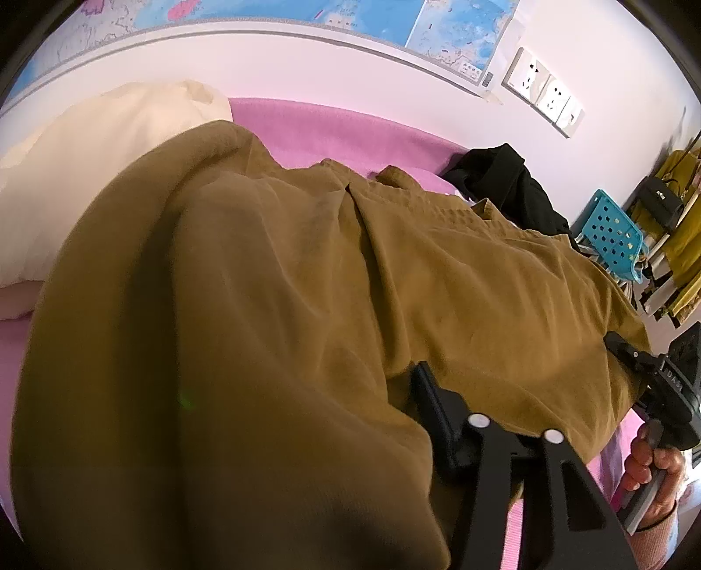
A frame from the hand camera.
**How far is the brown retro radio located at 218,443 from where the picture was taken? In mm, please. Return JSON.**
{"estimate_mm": null}

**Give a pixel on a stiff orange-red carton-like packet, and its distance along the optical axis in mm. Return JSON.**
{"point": null, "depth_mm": null}

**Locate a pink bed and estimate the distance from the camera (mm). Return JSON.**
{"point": [333, 132], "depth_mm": 299}

